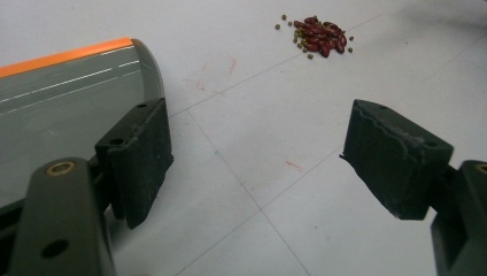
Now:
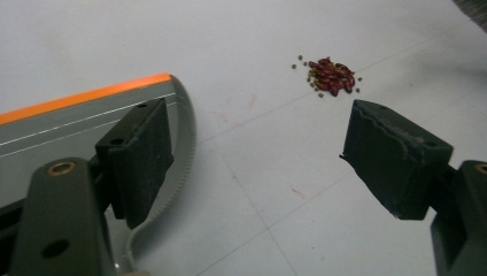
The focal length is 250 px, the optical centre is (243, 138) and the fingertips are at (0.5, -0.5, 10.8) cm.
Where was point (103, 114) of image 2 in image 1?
[61, 84]
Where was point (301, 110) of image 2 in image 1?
[289, 74]
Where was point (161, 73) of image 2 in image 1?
[121, 37]
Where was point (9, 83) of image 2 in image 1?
out of view
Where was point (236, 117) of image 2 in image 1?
[214, 85]
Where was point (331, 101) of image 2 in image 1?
[322, 63]
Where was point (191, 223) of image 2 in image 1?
[168, 210]
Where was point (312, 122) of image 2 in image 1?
[303, 86]
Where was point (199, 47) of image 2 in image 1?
[166, 9]
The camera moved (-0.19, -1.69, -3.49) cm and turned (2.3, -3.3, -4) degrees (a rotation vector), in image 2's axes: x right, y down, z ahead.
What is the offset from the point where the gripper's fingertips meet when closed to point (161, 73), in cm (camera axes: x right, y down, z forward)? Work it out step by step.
Match in image 1: (121, 37)
Lens distortion: small
With the camera's turn undone = (121, 37) rotated by (-2.3, 3.3, 4) degrees = (147, 43)
Shift in y = 43 - 73 = -30 px
Pixels from centre = 43 - 138 = -95 px
Depth = (focal length × move down - pixels from centre × move ahead) / shift = (250 × (-1.69) - (-95) × (-3.49)) / (-30) = (-422.5 - 331.55) / (-30) = -754.05 / (-30) = 25.1 cm
Right of the camera = (x - centre x) × depth / focal length = (161 - 243) × 25.1 / 250 = -8.2 cm
Down from the camera = (y - centre y) × depth / focal length = (73 - 138) × 25.1 / 250 = -6.5 cm
Offset = (right, down, depth) - fingertips = (-8.2, -6.5, 25.1) - (0.5, -0.5, 10.8) = (-8.7, -6.0, 14.3) cm
Between the fingers? no
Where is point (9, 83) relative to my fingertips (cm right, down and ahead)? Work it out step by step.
Match in image 1: out of view, so can't triangulate
Depth ≈ 22.1 cm
Right of the camera ≈ -20.9 cm
Down from the camera ≈ -4.9 cm
Offset = (right, down, depth) - fingertips = (-20.9, -4.9, 22.1) - (0.5, -0.5, 10.8) = (-21.4, -4.4, 11.3) cm
Between the fingers? no
